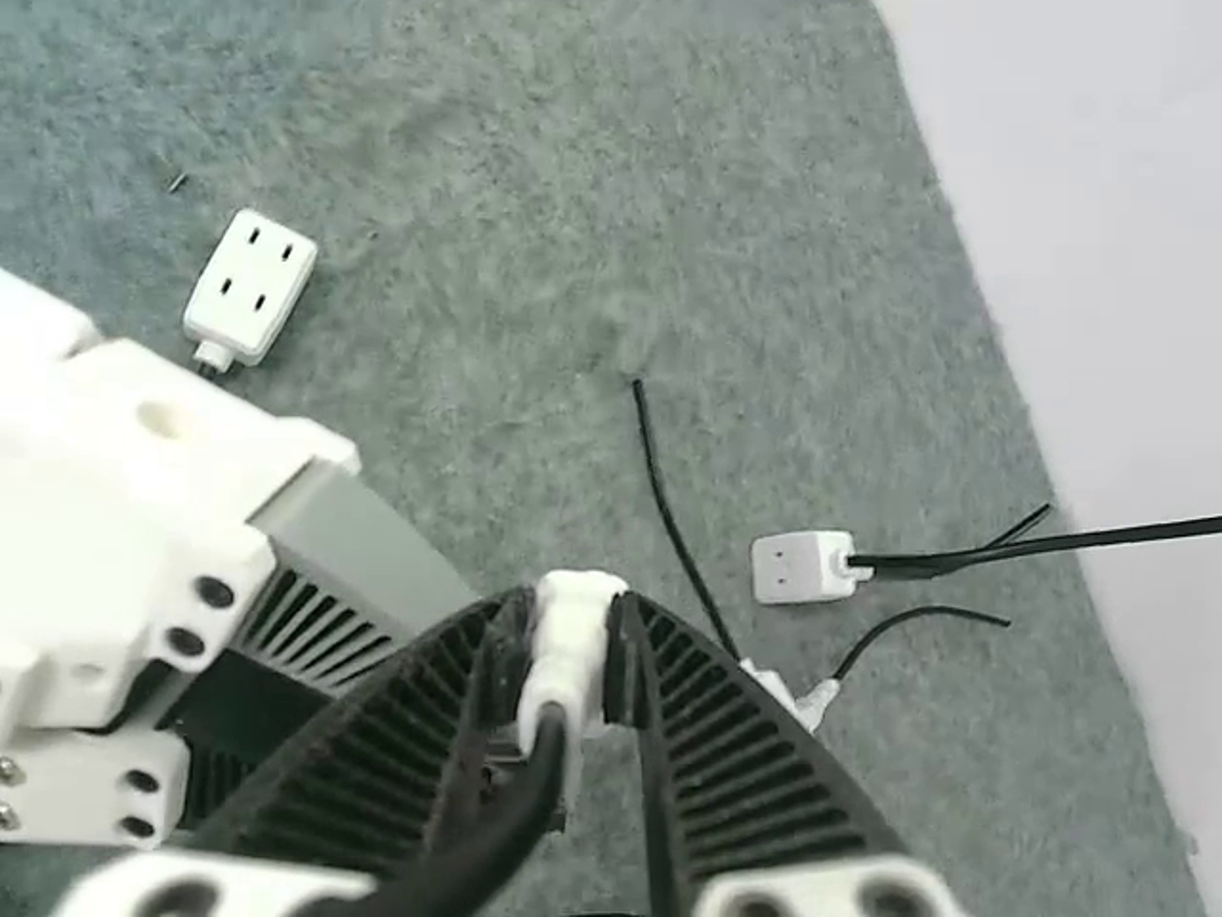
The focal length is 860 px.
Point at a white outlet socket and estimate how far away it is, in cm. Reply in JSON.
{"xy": [252, 289], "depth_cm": 30.5}
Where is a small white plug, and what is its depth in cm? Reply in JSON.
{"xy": [575, 660], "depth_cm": 11.9}
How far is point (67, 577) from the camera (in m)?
0.11
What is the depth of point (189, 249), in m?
0.32
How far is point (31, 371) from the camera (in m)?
0.12
